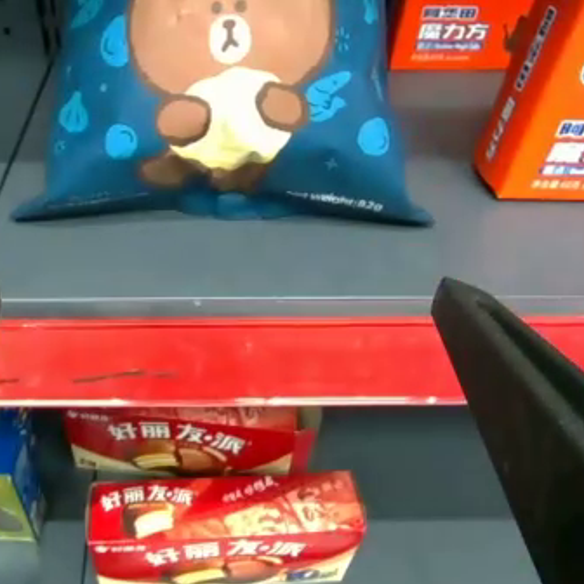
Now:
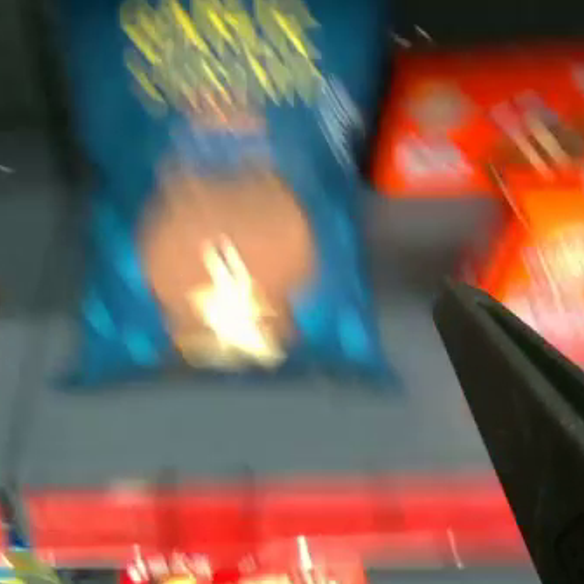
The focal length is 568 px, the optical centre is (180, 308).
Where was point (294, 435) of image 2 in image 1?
[302, 271]
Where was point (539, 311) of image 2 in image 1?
out of view
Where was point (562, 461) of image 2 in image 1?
on the gripper
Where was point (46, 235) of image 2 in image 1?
[18, 99]
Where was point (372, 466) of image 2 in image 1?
[396, 301]
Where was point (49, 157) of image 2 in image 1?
[27, 27]
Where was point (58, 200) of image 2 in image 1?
[34, 73]
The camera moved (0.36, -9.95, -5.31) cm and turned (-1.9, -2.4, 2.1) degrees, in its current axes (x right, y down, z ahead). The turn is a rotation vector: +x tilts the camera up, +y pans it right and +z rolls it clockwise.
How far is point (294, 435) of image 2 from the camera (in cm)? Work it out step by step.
Match in image 1: (302, 271)
Lens distortion: small
With the camera's turn undone = (302, 271) rotated by (1.9, 2.4, -2.1) degrees = (326, 247)
Parallax in y = 247 - 435 = -188 px
Pixels from centre = 247 - 308 = -61 px
Depth = (focal length * move down - pixels from centre * move ahead) / parallax = (568 * (-9.95) - (-61) * (-5.31)) / (-188) = (-5651.6 - 323.91) / (-188) = -5975.51 / (-188) = 31.8 cm
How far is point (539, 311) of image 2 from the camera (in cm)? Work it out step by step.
Match in image 1: out of view, so can't triangulate
Estimated depth ≈ 30.7 cm
